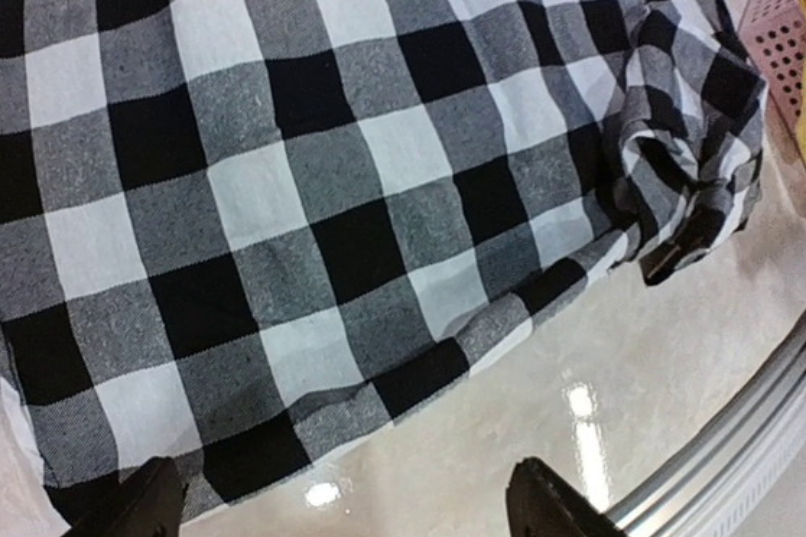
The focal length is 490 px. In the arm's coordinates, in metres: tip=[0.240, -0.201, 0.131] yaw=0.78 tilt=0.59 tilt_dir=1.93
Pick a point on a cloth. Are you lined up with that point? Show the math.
Cloth: pixel (270, 159)
Where the gripper would land: (272, 380)
Gap right in the picture ≈ -0.001 m
Gap up in the picture ≈ 0.098 m
Picture right, in the arm's axes = (cos(yaw), sin(yaw)) = (cos(0.78), sin(0.78)) = (0.711, 0.703)
Picture up, in the arm's axes = (-sin(yaw), cos(yaw)) = (-0.703, 0.711)
Move = gap right * picture right + gap up * picture up = -0.001 * (0.711, 0.703) + 0.098 * (-0.703, 0.711) = (-0.070, 0.069) m
Goal = tip + move = (0.240, -0.201) + (-0.070, 0.069) = (0.170, -0.132) m
Length of the move = sqrt((-0.070)^2 + 0.069^2) = 0.098 m
Lined up (within 0.02 m)? 0.098 >= 0.02, so no
